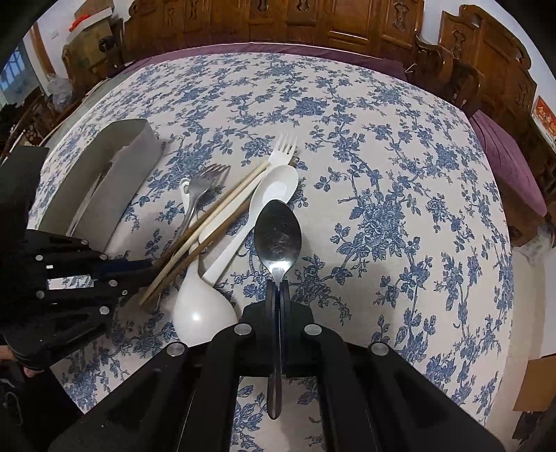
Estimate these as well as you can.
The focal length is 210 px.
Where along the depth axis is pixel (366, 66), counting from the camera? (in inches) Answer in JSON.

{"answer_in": 24.6}

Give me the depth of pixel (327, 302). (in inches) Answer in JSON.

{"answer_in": 6.6}

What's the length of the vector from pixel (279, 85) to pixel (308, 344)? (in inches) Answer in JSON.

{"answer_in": 15.7}

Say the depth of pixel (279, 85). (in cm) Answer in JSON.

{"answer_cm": 32.1}

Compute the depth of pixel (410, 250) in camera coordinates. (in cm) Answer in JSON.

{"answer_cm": 18.1}

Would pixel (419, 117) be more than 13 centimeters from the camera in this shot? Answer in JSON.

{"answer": true}

